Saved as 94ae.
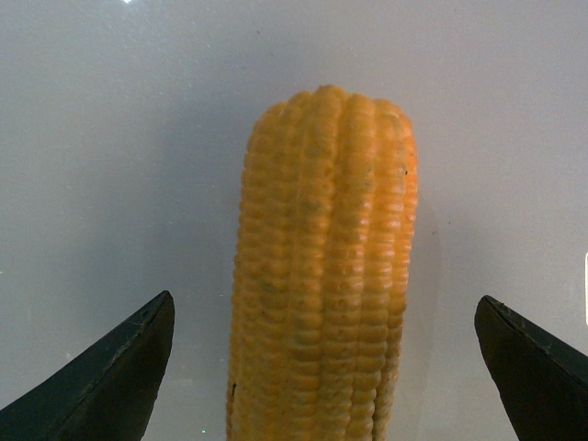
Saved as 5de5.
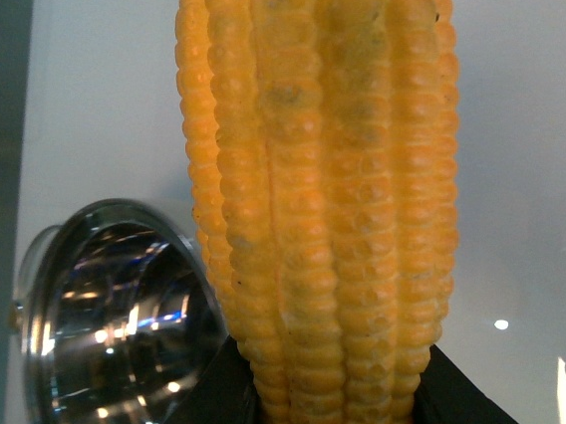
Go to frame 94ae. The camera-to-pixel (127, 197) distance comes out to 137 mm.
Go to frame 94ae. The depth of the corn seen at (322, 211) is 86 mm.
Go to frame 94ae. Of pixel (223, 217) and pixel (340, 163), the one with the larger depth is pixel (223, 217).
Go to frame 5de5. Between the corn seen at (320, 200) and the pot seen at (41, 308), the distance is 348 mm.
